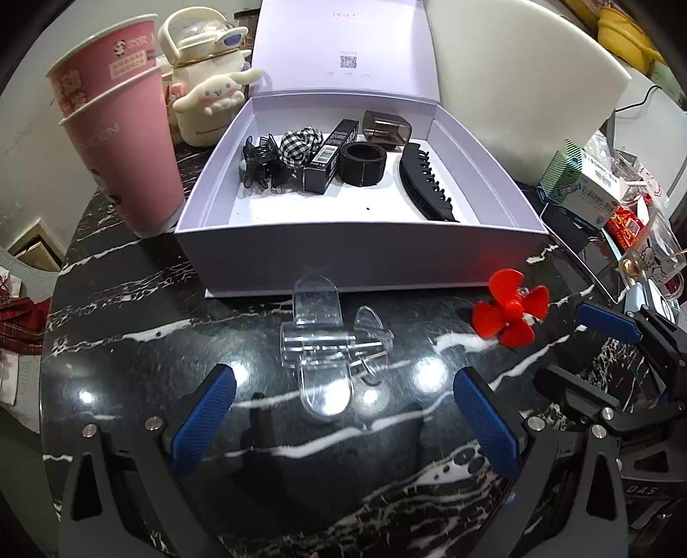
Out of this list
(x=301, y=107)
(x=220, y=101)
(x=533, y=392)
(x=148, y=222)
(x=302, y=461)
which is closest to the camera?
(x=302, y=461)

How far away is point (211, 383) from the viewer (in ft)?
0.291

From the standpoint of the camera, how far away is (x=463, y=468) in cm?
11.0

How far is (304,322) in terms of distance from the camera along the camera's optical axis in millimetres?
126

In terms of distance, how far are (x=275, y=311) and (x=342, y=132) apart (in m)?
0.187

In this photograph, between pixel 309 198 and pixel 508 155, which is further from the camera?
pixel 508 155

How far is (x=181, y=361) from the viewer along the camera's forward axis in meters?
0.132

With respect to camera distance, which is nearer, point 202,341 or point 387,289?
point 202,341

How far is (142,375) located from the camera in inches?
4.86

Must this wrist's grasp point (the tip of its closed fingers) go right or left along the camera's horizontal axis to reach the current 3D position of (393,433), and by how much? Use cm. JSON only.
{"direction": "right", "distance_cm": 2.7}

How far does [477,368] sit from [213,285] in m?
0.170

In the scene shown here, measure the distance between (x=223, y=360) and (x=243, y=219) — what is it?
0.109 metres

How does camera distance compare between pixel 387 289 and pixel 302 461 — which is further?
pixel 387 289

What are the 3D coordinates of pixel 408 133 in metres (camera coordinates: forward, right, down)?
(0.241, 0.072, -0.169)

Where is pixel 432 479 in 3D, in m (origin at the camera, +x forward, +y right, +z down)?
(0.107, 0.048, 0.100)

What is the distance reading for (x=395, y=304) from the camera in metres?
0.163

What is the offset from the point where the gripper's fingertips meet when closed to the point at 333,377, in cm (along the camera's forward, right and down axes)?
(-1.5, -0.4, 0.5)

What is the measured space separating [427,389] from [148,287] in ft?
0.659

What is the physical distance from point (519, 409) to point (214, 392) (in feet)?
0.561

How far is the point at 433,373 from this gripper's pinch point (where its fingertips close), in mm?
55

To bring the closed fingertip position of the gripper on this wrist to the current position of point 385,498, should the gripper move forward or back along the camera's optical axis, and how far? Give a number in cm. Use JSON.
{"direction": "back", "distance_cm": 2.9}

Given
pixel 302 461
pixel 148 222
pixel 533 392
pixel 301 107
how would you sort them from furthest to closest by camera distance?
pixel 301 107, pixel 148 222, pixel 533 392, pixel 302 461

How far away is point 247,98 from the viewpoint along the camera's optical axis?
0.223m

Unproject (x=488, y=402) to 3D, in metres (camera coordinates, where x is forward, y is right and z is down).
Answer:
(0.078, 0.053, 0.040)

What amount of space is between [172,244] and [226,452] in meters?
0.160

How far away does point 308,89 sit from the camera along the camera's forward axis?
22.6 cm

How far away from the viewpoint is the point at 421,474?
0.109 m
